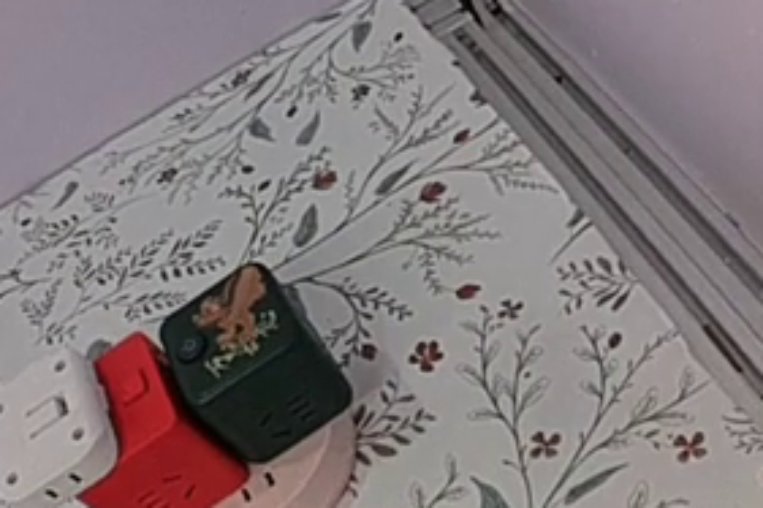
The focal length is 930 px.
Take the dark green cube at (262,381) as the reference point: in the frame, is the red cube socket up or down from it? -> down
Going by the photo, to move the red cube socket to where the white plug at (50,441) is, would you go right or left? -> left
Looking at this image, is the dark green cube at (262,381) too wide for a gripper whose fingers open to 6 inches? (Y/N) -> N
